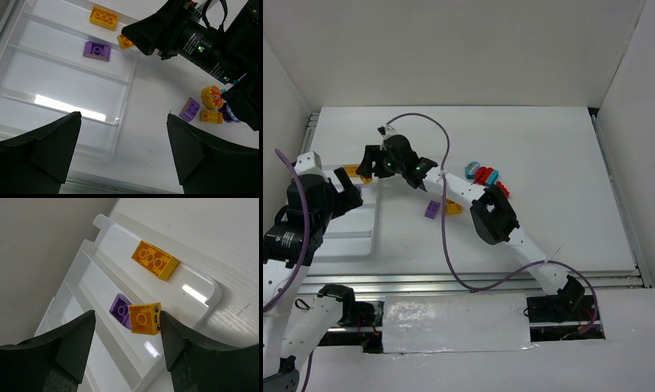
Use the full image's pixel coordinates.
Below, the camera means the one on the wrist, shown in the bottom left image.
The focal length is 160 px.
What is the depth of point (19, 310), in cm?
42.2
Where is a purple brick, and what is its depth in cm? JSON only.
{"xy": [119, 310], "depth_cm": 24.0}
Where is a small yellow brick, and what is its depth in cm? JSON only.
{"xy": [143, 318], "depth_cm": 16.8}
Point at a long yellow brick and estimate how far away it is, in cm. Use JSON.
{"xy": [154, 260], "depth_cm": 21.6}
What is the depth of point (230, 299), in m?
0.169
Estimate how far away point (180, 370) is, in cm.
8.3
